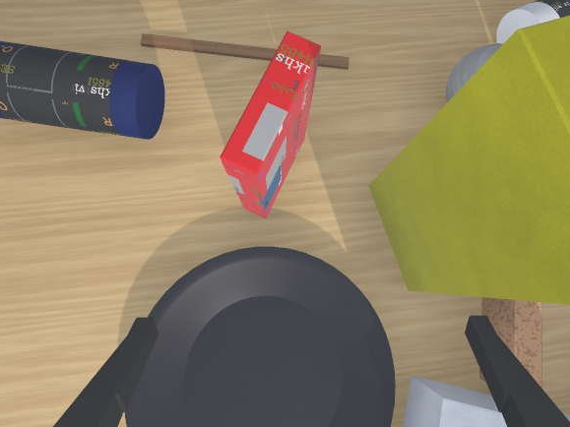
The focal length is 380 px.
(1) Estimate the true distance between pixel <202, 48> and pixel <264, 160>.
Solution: 16.5 cm
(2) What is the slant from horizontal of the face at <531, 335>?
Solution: 0 deg
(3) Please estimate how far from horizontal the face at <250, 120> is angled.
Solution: 0 deg
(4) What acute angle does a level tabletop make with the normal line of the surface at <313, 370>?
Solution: 90 deg
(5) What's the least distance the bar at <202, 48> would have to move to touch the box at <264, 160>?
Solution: 5.3 cm
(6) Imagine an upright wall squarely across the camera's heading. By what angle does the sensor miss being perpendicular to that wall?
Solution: 10 deg
